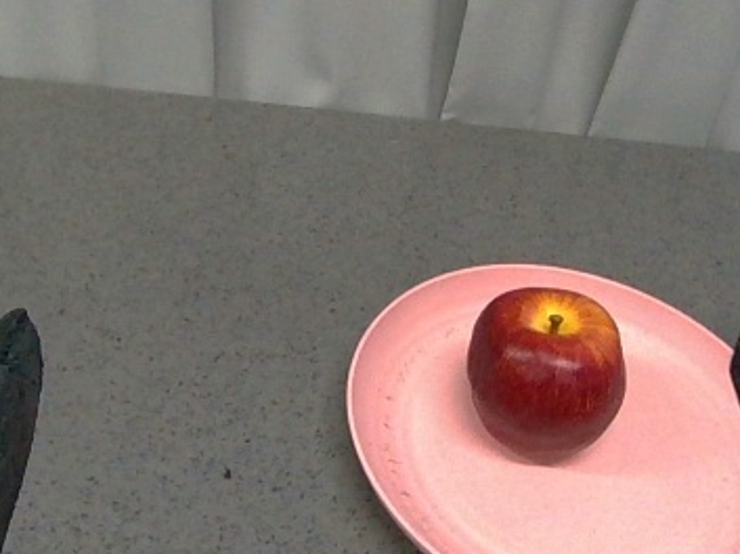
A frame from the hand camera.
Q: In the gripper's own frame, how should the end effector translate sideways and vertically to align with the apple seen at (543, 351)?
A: 0.104 meters right, then 0.198 meters down
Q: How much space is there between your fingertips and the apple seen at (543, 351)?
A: 0.316 meters
